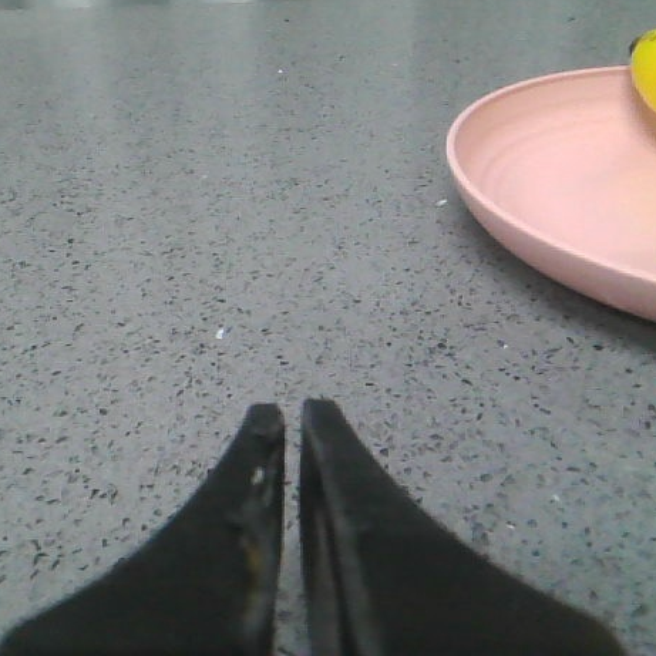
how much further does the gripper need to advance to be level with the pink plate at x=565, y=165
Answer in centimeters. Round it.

20 cm

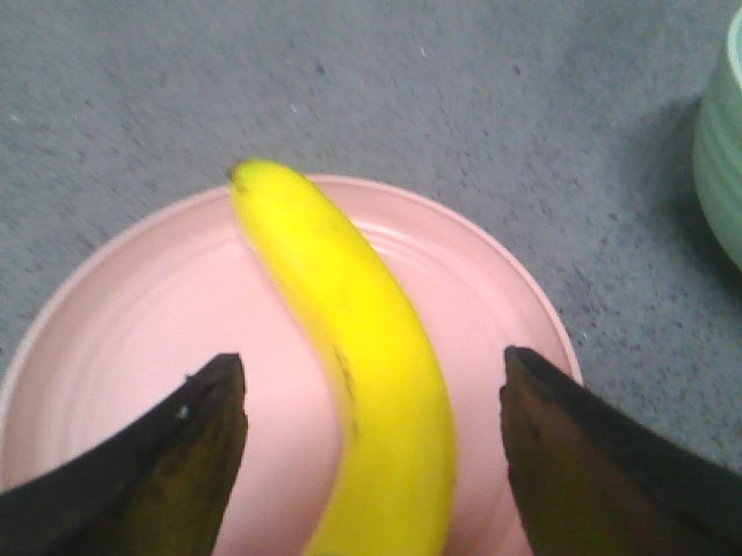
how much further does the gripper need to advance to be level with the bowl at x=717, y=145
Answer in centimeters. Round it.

14 cm

